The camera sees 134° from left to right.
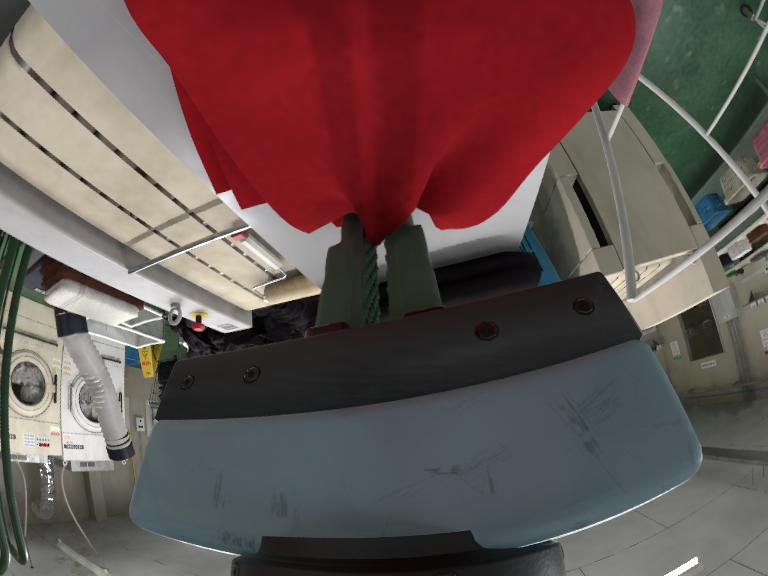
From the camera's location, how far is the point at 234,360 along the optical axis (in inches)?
2.83

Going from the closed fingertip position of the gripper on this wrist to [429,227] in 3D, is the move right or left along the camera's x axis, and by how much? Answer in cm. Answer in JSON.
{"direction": "right", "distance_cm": 2.7}

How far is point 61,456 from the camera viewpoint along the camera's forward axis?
2.119 m

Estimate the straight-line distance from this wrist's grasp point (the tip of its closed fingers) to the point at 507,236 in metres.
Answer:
0.098

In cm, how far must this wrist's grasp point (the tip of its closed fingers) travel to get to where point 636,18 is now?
39.0

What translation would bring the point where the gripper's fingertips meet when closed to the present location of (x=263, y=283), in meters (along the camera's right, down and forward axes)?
(-0.286, 0.021, 0.601)

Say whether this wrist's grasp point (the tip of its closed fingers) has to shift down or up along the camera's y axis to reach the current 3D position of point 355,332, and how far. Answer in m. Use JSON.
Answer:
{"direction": "down", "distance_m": 0.041}

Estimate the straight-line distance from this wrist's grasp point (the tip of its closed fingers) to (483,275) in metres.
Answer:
0.103

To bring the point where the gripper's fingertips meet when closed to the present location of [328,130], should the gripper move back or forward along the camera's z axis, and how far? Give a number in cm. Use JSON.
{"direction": "back", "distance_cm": 7.3}

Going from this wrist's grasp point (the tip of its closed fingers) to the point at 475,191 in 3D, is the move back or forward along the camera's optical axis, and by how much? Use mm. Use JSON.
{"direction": "back", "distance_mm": 37}

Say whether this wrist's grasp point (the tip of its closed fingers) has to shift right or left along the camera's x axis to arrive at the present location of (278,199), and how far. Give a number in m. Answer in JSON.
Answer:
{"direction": "left", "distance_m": 0.033}

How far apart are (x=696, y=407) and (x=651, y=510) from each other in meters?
4.575

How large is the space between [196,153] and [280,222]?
0.058 meters

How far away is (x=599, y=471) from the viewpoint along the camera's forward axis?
3.4 cm

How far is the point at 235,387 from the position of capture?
0.065m

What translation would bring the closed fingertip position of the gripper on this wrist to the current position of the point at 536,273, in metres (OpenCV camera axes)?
(0.109, 0.021, 0.064)

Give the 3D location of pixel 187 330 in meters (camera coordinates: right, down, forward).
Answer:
(-0.961, 0.208, 1.402)

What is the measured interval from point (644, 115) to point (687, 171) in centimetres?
134.2

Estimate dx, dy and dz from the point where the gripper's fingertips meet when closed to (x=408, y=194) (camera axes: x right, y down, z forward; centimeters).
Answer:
(1.0, 0.3, -5.3)

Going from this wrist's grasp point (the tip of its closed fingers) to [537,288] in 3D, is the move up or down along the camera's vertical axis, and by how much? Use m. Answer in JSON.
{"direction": "down", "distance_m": 0.032}
